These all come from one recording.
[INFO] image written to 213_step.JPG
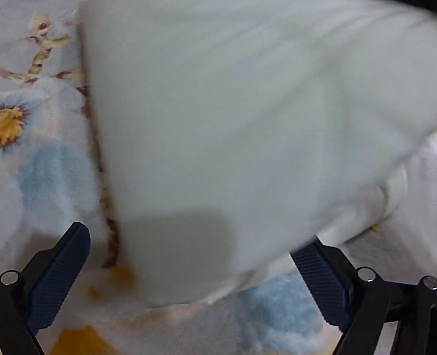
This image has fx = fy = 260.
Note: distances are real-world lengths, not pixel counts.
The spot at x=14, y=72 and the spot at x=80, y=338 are 28.9 cm apart.
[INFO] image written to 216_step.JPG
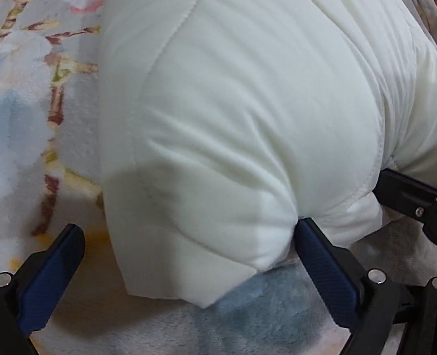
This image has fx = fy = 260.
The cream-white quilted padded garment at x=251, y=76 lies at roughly 7.4 cm from the camera.
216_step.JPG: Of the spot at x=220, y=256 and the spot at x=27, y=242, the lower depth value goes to the spot at x=220, y=256.
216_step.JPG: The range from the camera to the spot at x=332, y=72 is 8.1 cm.
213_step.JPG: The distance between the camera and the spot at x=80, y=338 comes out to 12.1 cm.
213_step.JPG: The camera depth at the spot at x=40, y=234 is 15.0 cm.
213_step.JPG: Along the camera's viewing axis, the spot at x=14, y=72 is 22.1 cm out.
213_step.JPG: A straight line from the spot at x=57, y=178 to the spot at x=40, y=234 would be 5.0 cm long.
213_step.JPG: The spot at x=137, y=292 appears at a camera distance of 15.2 cm.
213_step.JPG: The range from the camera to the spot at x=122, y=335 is 13.1 cm.
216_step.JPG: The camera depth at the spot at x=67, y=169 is 13.5 cm.
